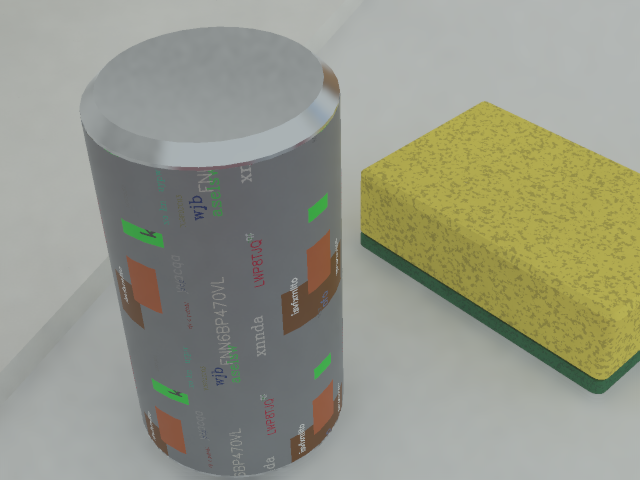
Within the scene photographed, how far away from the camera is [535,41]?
0.514m

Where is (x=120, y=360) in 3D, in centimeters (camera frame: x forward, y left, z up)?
(34.0, 6.9, -4.2)

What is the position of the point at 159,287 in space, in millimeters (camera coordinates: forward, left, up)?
(251, 41, -12)

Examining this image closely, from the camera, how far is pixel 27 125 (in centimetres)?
43.8

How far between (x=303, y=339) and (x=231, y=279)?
35 mm

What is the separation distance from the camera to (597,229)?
1.091 ft

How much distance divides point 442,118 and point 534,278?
157 mm

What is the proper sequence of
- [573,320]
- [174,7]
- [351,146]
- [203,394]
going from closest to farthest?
[203,394]
[573,320]
[351,146]
[174,7]

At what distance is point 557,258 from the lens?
32.1 centimetres

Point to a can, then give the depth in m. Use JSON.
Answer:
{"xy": [224, 241], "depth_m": 0.237}

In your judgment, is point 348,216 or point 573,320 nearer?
point 573,320

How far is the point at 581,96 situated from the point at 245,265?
0.279m

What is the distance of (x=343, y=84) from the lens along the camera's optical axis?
19.05 inches

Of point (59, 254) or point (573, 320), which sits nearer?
point (573, 320)

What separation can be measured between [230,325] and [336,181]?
0.047 m

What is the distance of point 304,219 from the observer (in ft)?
0.804

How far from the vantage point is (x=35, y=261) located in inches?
14.31

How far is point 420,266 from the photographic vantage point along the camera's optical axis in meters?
0.361
